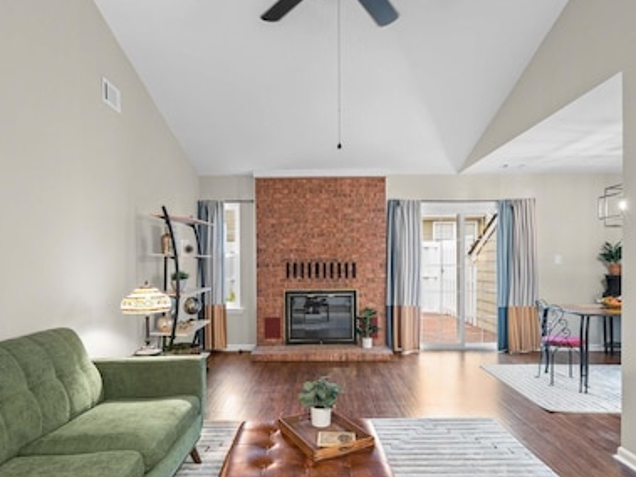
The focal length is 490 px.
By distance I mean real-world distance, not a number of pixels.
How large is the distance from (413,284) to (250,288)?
2385 millimetres

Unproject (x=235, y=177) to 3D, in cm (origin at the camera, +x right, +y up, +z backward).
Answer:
(-121, 86, -722)

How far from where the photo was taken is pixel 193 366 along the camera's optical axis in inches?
121

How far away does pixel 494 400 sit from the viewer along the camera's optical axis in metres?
4.41

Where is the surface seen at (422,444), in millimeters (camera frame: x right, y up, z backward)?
(729, -1452, -3300)

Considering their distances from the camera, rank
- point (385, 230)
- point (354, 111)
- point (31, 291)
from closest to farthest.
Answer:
1. point (31, 291)
2. point (354, 111)
3. point (385, 230)

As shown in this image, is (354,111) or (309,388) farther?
(354,111)

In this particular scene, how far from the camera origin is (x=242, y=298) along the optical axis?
719 cm

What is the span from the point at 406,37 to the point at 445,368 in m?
3.70

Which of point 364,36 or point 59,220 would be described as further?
point 364,36

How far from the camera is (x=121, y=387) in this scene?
300 cm

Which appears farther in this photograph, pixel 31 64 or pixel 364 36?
pixel 364 36

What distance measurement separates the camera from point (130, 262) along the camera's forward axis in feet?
14.7

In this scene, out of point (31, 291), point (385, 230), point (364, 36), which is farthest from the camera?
point (385, 230)

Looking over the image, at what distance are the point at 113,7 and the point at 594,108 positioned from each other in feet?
13.0

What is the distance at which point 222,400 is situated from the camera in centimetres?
450

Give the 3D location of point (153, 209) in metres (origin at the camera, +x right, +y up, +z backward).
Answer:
(-1.76, 0.29, -5.23)

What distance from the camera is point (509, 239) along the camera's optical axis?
7.06 m

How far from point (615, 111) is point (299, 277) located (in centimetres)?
424

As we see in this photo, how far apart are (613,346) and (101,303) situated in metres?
6.65

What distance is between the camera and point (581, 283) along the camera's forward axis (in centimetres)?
710

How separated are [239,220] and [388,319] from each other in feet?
8.62

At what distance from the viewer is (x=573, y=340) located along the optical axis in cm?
505
